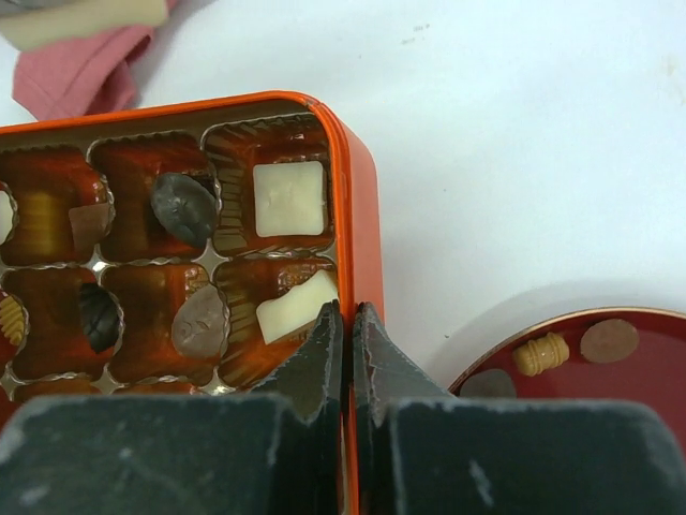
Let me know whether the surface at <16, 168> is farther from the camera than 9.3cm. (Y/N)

Y

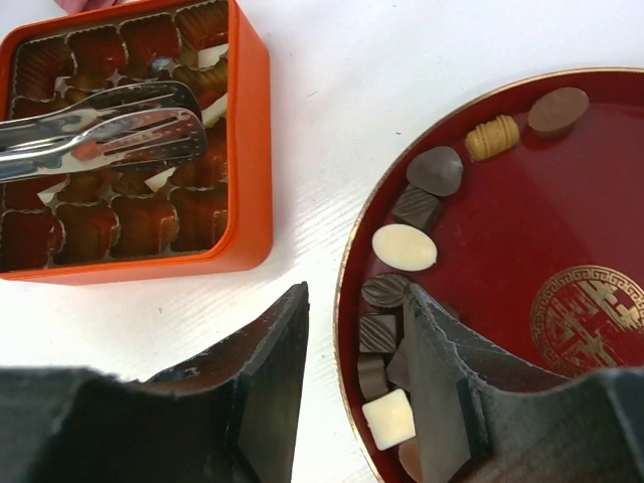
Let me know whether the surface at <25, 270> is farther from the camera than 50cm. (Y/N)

N

